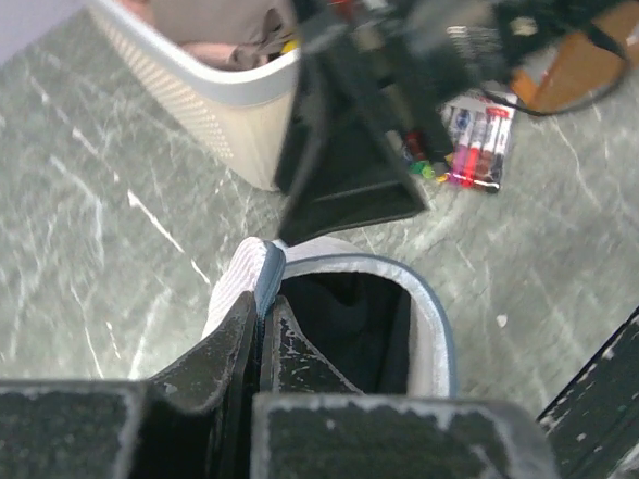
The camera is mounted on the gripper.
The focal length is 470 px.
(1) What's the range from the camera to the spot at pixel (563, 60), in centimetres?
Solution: Its depth is about 44.7 centimetres.
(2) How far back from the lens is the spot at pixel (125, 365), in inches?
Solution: About 16.9 inches.
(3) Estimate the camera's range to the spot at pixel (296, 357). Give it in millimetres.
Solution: I'd say 91 millimetres.
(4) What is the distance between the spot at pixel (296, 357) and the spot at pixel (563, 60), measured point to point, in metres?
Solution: Approximately 0.462 metres.
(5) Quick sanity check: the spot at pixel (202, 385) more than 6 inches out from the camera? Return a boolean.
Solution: false
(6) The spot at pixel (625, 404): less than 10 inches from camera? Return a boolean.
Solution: false
